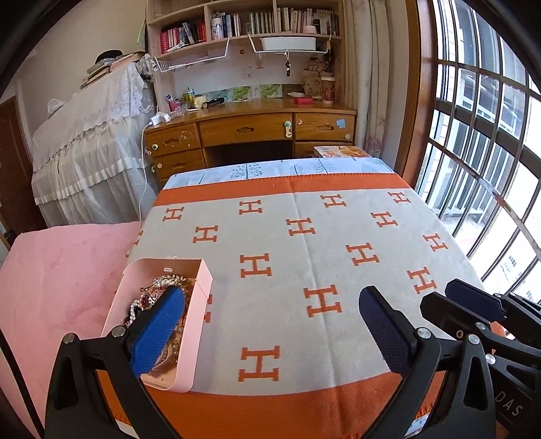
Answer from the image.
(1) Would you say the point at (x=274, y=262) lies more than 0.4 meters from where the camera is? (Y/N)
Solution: N.
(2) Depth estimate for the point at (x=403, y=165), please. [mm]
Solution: Maybe 809 millimeters.
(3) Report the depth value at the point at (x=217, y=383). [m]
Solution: It's roughly 0.187 meters from the lens.
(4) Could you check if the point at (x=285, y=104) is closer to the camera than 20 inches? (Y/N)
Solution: N.
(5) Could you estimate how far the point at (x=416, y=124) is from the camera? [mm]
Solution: 650 millimeters from the camera.
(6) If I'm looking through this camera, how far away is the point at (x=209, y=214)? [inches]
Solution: Looks like 16.4 inches.
